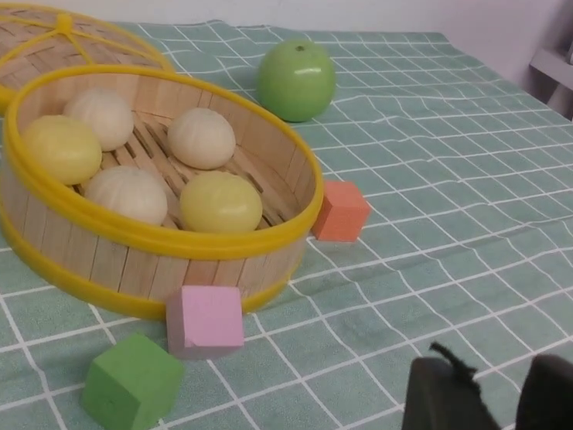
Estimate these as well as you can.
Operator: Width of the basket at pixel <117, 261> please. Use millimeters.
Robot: 188
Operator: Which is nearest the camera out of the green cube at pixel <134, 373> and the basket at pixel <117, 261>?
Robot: green cube
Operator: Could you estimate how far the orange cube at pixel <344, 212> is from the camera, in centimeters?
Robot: 53.3
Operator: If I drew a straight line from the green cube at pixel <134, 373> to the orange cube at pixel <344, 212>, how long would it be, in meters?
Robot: 0.258
